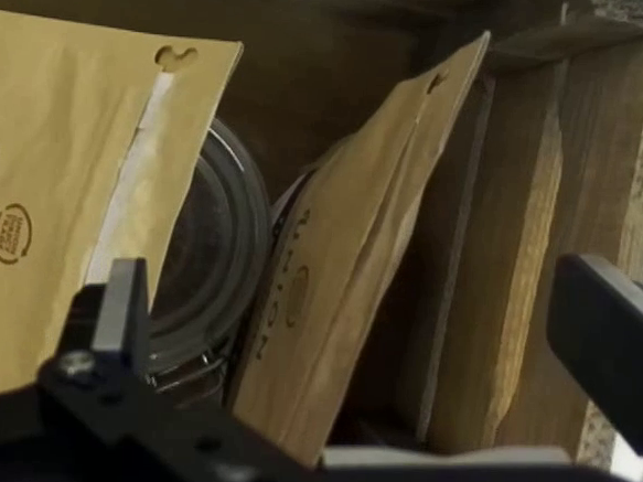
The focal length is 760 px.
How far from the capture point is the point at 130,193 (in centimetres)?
17.9

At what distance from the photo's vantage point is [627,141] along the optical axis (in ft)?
0.806

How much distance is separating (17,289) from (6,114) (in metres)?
0.053

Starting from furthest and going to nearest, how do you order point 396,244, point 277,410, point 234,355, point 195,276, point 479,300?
1. point 479,300
2. point 234,355
3. point 195,276
4. point 277,410
5. point 396,244

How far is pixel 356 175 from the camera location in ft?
0.637

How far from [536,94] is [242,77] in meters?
0.124

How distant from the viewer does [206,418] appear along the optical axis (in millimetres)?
98

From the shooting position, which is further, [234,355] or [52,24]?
[234,355]

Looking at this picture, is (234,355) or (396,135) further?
(234,355)

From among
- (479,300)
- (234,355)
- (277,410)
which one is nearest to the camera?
(277,410)

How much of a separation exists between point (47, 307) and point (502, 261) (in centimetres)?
17.8

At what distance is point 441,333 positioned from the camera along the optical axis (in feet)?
1.129

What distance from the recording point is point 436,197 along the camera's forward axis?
1.185 ft

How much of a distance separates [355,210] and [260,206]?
0.212 ft

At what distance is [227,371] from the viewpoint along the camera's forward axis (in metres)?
0.254

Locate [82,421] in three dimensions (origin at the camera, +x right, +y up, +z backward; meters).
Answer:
(-0.032, -0.024, -0.098)

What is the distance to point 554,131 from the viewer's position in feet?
0.941

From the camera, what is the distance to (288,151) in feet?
1.141

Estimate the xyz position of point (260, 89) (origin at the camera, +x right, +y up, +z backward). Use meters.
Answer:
(-0.028, 0.069, -0.342)

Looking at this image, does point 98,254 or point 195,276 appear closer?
point 98,254

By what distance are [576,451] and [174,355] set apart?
0.427ft

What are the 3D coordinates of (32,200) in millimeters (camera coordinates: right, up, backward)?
(-78, 11, -194)

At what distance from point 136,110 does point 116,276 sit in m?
0.057
